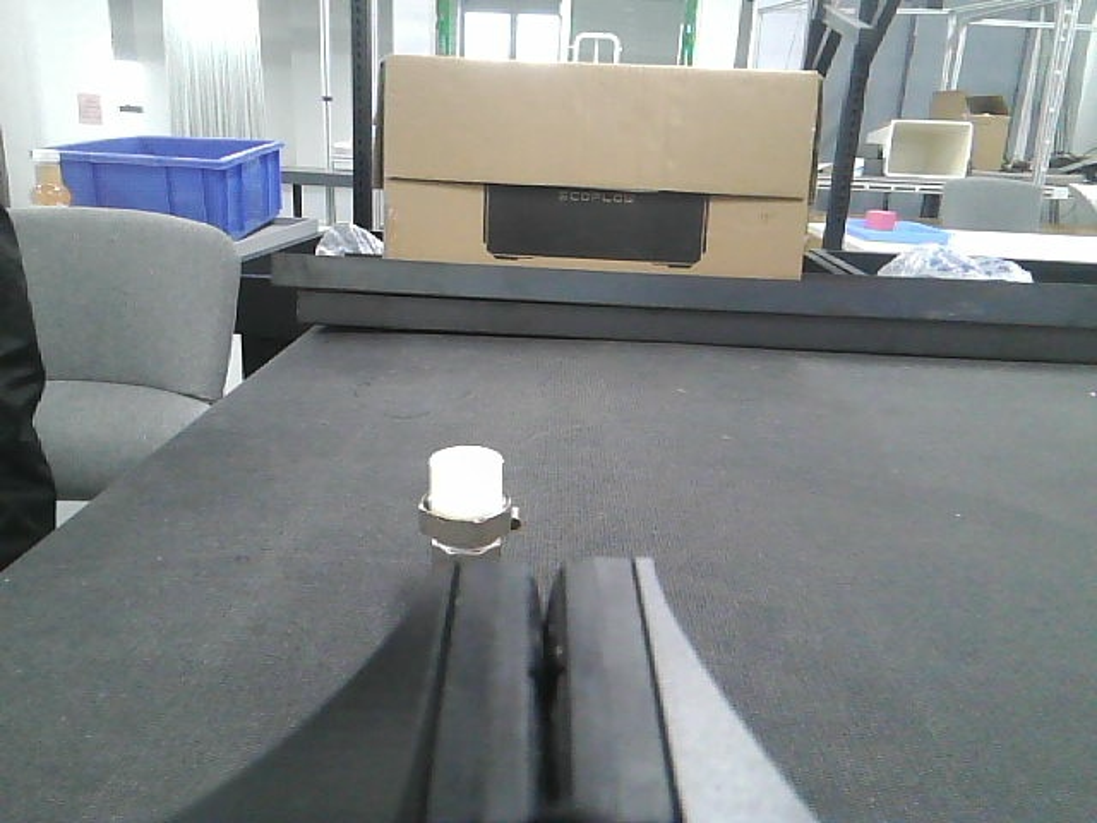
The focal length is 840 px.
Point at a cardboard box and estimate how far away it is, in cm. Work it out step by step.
Position in the image: (599, 167)
Edges: (379, 157), (811, 177)
Apparent span = sqrt((811 - 379)^2 + (177 - 157)^2) = 432 px
Physical span: about 45.9 cm
Distance = focal length * physical span / apparent span = 840 * 45.9 / 432 = 89.2 cm
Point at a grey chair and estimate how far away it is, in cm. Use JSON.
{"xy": [119, 324], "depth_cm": 112.8}
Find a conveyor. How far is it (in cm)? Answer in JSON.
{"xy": [825, 513], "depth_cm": 52.5}
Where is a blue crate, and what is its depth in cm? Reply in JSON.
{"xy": [173, 179], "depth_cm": 142.8}
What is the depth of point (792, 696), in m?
0.355
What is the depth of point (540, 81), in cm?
87.2
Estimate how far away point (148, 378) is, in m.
1.126
